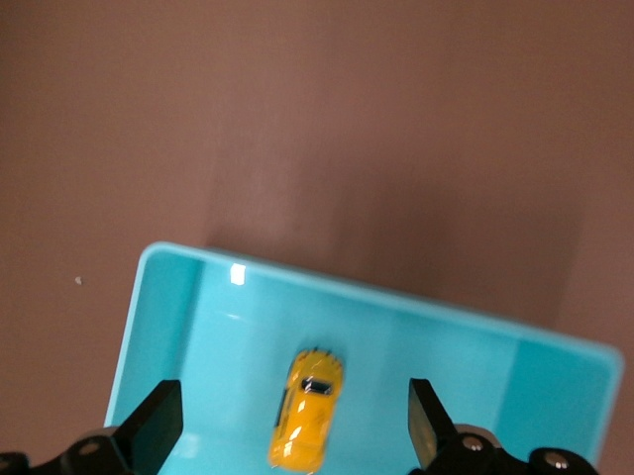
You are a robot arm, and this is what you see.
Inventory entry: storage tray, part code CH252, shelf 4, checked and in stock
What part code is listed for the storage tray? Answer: CH252
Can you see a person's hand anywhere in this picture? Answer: No, there's no hand in the picture.
How far from the camera would you say the bin seen at (x=129, y=336) is? (in inches) Number only. Answer: 9.4
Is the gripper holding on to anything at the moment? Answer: No, nothing
Is the spot at pixel (x=232, y=56) nearer than 30 in to the camera or not? (yes/no) Answer: yes
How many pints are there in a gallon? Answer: 8 pints
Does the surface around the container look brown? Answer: Yes, the surface around it is brown.
